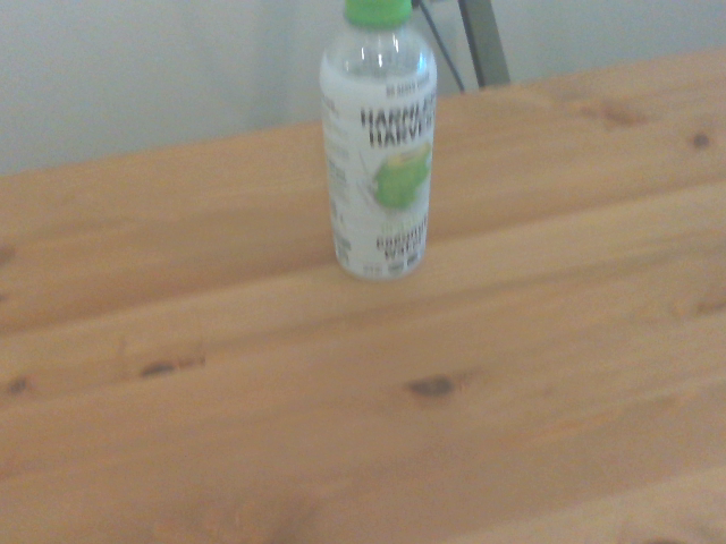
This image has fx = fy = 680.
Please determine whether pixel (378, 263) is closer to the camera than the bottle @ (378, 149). No
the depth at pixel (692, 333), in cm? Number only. 39.9
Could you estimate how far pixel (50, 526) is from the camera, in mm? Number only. 341
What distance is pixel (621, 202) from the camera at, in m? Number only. 0.468
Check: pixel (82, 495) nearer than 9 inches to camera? No
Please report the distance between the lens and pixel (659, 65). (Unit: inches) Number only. 23.0
